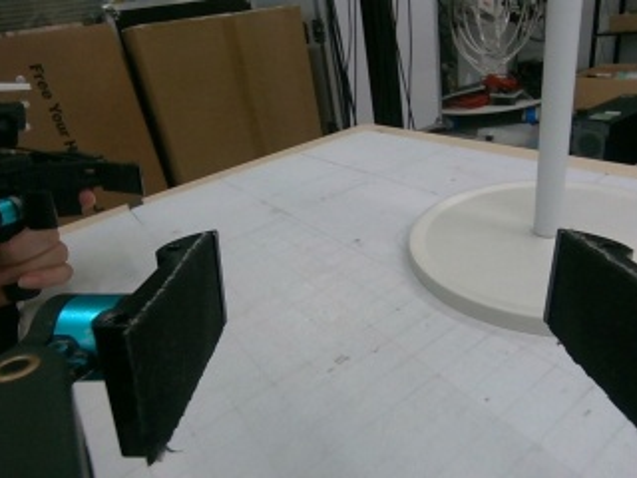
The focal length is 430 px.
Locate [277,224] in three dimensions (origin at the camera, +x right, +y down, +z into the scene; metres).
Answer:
(-0.041, -0.015, 0.447)

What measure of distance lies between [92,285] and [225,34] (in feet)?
5.620

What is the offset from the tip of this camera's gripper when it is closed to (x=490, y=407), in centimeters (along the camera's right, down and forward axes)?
(7.0, 7.6, 9.5)

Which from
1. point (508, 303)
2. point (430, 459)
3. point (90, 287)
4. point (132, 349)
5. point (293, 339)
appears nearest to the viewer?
point (132, 349)

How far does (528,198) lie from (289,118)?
1.845 meters

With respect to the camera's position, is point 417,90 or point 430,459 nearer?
point 430,459

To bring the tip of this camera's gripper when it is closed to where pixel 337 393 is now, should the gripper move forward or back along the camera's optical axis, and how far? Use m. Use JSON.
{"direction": "forward", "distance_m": 0.122}

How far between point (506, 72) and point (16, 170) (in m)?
3.393

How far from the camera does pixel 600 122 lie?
146.3 centimetres

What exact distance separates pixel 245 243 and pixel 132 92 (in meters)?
1.657

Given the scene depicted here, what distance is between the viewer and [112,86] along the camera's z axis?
1759mm

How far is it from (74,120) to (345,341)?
183.8 centimetres

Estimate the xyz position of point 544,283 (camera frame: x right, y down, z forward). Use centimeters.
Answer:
(14.2, 2.8, 26.4)

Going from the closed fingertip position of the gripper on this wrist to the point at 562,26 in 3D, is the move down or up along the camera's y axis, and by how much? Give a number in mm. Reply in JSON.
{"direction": "up", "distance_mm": 134}

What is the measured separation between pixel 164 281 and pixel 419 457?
0.163 metres

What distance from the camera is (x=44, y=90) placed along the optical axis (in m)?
1.657

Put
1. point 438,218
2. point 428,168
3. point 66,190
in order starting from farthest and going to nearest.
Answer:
point 428,168, point 438,218, point 66,190

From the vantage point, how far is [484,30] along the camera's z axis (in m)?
2.917

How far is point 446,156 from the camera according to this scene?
536 millimetres

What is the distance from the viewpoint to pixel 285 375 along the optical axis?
0.833ft

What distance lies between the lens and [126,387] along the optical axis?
0.217 ft

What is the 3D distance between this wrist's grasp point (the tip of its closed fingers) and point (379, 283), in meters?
0.210

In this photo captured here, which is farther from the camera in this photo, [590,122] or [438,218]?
[590,122]

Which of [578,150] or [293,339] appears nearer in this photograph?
[293,339]

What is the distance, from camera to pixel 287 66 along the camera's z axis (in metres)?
2.016

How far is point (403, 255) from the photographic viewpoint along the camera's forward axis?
347 millimetres

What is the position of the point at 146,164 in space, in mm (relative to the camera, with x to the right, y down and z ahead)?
(-748, -326, 1924)
